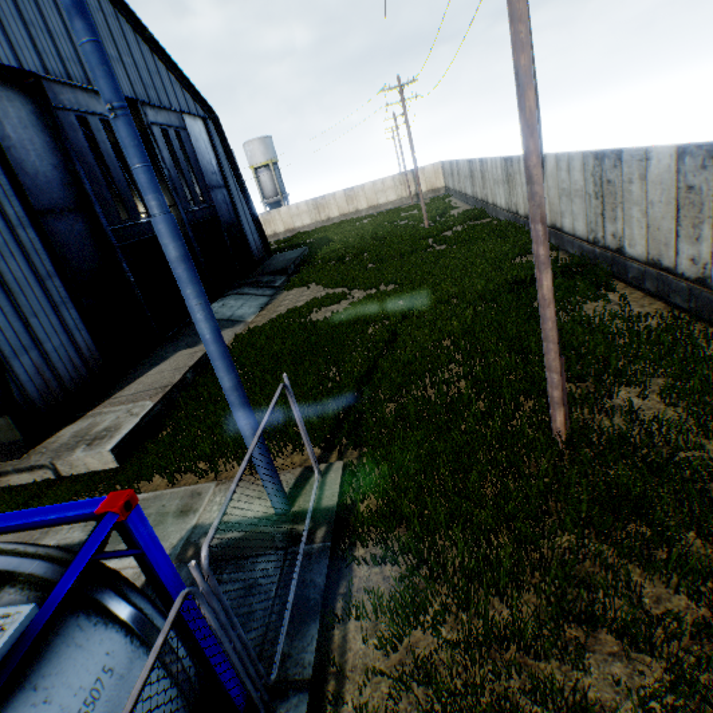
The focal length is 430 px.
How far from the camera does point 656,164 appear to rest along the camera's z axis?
10377mm

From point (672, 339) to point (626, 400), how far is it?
278 centimetres

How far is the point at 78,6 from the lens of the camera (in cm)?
459

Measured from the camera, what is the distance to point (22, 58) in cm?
1434

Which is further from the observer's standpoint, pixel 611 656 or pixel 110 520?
pixel 611 656

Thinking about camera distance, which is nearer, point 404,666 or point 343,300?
point 404,666

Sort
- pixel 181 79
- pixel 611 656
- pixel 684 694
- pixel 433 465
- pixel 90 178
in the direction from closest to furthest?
pixel 684 694
pixel 611 656
pixel 433 465
pixel 90 178
pixel 181 79

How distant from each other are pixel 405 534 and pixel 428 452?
2046 mm

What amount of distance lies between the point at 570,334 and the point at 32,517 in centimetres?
1023

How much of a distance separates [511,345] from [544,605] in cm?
704

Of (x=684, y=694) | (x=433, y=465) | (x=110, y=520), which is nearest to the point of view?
(x=110, y=520)

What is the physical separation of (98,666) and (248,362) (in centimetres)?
1141

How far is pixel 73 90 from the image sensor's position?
643 inches

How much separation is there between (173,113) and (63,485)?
2240 cm

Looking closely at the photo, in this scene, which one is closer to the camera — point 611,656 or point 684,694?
point 684,694

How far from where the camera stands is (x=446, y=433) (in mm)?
7827

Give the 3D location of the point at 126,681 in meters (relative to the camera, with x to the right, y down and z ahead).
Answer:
(-1.76, 2.48, 3.24)

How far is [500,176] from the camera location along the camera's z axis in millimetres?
24800

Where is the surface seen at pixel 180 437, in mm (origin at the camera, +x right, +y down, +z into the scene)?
(-4769, 2183, 11438)

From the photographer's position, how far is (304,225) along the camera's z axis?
2144 inches

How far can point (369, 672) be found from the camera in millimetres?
4927

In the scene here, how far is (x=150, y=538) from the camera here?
3.73 metres

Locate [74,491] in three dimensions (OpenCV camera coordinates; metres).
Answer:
(-6.72, 3.20, 10.00)
